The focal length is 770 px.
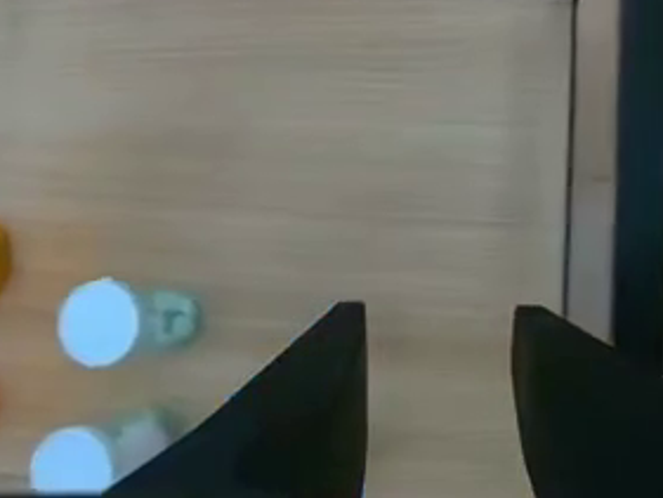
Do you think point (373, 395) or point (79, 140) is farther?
point (79, 140)

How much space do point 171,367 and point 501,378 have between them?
125mm

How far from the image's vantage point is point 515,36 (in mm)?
284

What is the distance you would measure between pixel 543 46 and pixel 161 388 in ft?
0.643

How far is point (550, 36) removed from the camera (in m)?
0.281

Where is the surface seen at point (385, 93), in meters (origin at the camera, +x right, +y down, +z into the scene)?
(0.021, -0.060, 0.292)

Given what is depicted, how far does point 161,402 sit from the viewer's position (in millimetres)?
301

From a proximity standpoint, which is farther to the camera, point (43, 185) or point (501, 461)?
point (43, 185)

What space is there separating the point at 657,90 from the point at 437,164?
5.63 inches

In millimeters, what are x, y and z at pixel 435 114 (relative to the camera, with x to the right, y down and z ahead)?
(40, -51, 288)

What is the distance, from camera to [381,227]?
0.949ft

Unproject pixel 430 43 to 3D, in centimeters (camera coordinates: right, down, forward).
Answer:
(3.8, -7.9, 29.0)

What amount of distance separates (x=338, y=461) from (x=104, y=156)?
0.850 feet

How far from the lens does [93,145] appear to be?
1.024ft

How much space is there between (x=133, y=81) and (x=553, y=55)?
0.546ft

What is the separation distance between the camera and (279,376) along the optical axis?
0.267 feet

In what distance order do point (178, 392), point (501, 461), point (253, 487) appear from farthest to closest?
point (178, 392), point (501, 461), point (253, 487)

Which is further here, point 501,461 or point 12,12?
point 12,12

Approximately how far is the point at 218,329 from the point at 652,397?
0.778 feet

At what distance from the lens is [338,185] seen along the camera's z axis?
29.3 cm

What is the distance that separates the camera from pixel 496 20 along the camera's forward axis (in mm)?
285

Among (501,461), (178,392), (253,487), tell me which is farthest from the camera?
(178,392)

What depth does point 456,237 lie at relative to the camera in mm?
284
